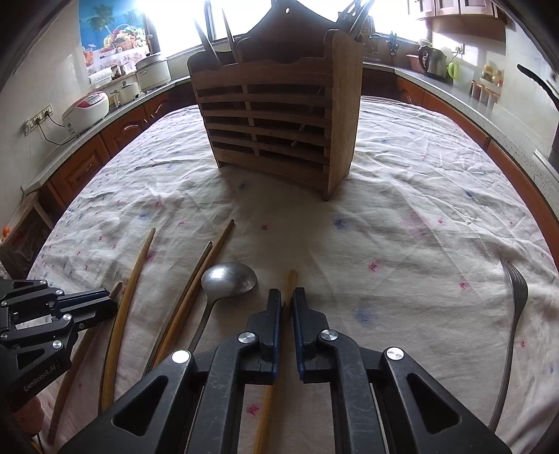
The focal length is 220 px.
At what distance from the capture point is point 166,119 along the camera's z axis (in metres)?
0.447

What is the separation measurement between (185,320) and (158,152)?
302mm

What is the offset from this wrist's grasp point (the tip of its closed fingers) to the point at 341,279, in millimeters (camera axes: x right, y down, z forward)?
(36, -11, 4)

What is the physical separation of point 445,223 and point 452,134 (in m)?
0.291

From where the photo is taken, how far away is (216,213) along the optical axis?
180 millimetres

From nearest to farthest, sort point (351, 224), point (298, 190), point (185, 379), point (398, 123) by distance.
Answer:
point (185, 379), point (351, 224), point (298, 190), point (398, 123)

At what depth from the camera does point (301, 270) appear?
14.0cm

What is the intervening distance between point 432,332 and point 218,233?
17.0 cm

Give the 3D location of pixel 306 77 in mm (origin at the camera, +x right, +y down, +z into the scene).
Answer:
(15, -105, 110)

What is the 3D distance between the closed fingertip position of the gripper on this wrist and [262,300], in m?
0.015

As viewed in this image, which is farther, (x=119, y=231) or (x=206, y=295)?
(x=119, y=231)

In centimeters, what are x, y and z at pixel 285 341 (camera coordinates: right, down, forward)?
(0.1, 5.7, 11.2)

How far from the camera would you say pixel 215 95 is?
0.158 meters

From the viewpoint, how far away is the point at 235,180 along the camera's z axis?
0.209 meters

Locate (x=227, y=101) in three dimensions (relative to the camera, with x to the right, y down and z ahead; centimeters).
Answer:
(-5.0, -12.2, 15.8)

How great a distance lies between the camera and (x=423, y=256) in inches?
5.33

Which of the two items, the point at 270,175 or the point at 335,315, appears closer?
the point at 335,315

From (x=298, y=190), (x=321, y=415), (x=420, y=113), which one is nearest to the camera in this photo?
(x=321, y=415)

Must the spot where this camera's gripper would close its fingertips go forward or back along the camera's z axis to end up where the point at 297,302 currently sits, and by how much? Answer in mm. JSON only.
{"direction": "back", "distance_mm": 24}

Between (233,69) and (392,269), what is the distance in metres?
0.193

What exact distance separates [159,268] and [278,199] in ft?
0.379

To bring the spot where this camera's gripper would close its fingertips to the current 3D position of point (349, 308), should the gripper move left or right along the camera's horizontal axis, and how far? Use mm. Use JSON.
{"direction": "right", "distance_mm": 38}

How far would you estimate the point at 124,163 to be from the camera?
30.0 centimetres

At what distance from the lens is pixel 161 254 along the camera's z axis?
157 mm

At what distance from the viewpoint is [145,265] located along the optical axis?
15.1cm

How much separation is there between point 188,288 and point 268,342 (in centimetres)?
8.8
